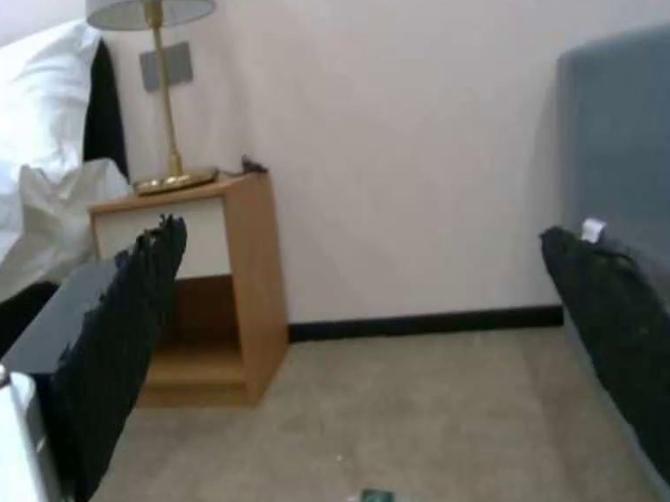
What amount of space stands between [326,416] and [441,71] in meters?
0.758

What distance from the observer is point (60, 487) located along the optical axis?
2.99 inches

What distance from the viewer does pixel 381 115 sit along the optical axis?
1235 millimetres

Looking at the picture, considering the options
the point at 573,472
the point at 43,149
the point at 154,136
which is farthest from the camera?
the point at 154,136

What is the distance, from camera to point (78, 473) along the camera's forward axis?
77 millimetres

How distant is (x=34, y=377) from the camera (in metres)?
0.072

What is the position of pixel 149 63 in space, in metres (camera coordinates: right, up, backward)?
(-0.592, 0.451, -1.340)

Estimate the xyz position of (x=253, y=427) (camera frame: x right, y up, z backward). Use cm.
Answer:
(-19.7, -32.0, -103.8)

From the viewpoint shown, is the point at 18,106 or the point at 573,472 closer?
the point at 573,472

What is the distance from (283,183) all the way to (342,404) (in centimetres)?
54.3

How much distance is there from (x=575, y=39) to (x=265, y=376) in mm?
1052

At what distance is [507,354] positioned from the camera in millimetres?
1156

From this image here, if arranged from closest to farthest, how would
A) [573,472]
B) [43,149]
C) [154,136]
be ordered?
[573,472]
[43,149]
[154,136]

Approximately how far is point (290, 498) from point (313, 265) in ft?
2.018

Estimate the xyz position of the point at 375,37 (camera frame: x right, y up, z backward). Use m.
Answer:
(0.116, 0.457, -1.203)

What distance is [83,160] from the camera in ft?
4.264

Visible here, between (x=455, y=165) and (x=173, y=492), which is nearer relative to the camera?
(x=173, y=492)

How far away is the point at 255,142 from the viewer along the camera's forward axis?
1327 mm

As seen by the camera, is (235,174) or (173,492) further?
(235,174)

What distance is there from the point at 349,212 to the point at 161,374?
2.110 ft

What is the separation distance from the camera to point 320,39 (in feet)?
4.056

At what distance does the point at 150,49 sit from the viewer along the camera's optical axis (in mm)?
1335

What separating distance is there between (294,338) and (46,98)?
35.35 inches
